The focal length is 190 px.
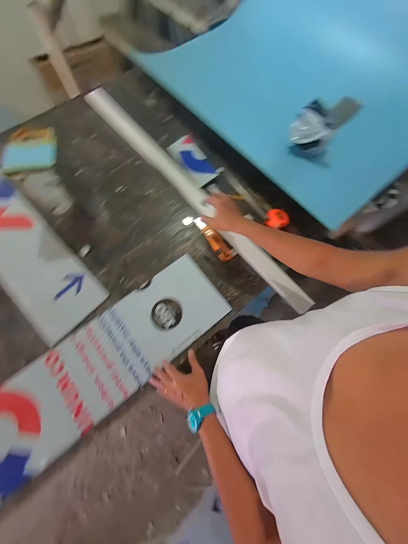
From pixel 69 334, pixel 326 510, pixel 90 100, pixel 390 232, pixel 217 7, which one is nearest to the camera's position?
pixel 326 510

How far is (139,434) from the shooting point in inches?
48.72

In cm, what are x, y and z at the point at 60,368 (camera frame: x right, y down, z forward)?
(-41.7, 28.1, 56.3)

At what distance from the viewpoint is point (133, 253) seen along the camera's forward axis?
0.69 metres

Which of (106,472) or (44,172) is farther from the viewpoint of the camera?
(106,472)

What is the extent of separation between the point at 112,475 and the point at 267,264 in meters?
1.58

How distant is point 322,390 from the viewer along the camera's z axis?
0.21m

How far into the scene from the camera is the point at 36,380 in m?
0.56

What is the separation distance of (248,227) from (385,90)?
3.377 ft

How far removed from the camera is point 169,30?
4.399ft

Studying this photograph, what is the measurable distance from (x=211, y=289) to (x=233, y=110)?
3.156ft

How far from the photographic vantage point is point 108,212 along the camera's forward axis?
706mm

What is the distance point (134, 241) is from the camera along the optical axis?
2.298ft

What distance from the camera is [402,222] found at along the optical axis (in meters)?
1.38

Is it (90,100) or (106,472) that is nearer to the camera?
(90,100)

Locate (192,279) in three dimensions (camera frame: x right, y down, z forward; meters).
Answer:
(-0.039, 0.024, 0.642)

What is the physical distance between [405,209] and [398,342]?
5.493ft

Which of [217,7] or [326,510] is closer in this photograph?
[326,510]

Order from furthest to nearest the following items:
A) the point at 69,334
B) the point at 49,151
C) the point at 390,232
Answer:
the point at 390,232 → the point at 69,334 → the point at 49,151

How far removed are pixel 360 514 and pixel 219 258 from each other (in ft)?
1.89

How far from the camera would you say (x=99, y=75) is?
3.597 ft

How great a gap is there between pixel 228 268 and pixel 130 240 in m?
0.37

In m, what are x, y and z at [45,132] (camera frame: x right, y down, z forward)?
(-0.446, -0.392, 0.546)
